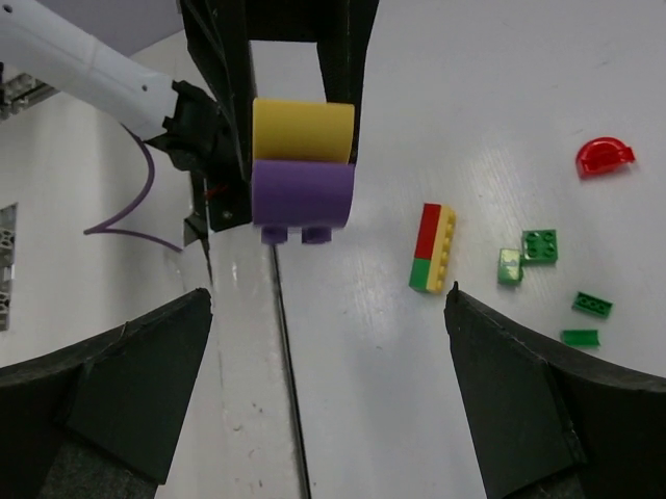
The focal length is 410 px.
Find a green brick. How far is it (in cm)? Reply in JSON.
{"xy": [539, 243], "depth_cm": 41.7}
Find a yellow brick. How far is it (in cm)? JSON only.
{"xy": [447, 217], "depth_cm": 44.6}
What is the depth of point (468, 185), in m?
0.477
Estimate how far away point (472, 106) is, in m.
0.500
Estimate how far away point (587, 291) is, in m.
0.408
